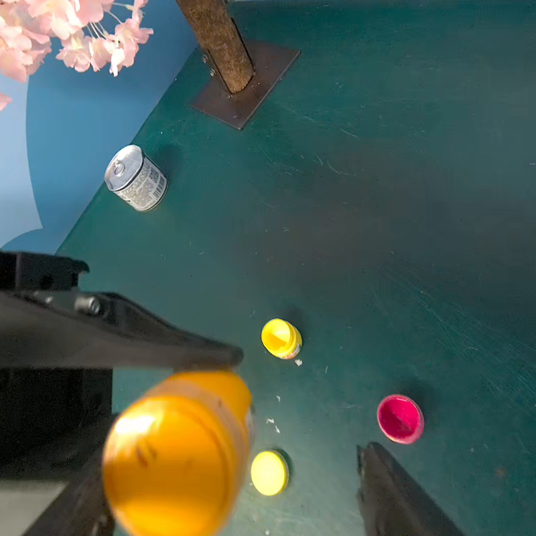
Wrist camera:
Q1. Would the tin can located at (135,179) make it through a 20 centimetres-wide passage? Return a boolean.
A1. True

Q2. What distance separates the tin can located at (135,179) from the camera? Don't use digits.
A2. Fifty-one centimetres.

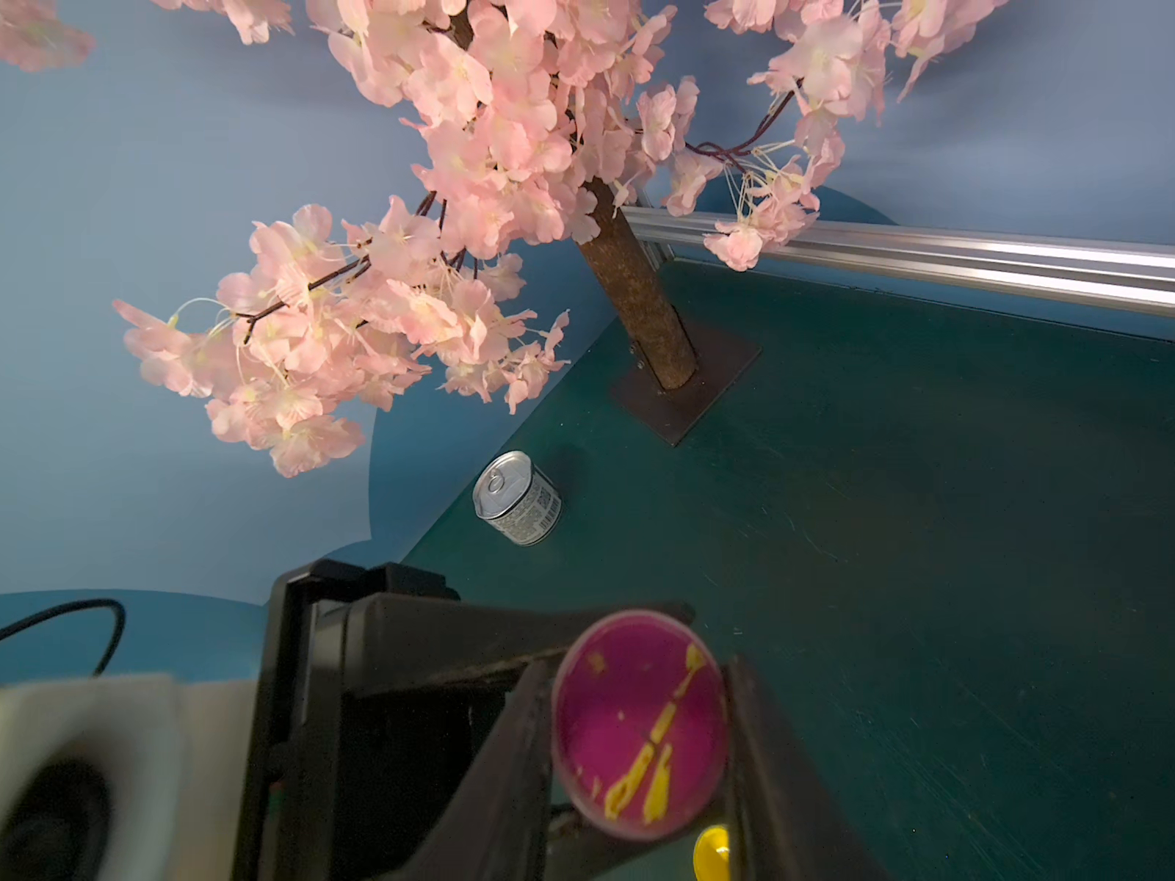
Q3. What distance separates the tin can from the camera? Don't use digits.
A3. Fifty centimetres.

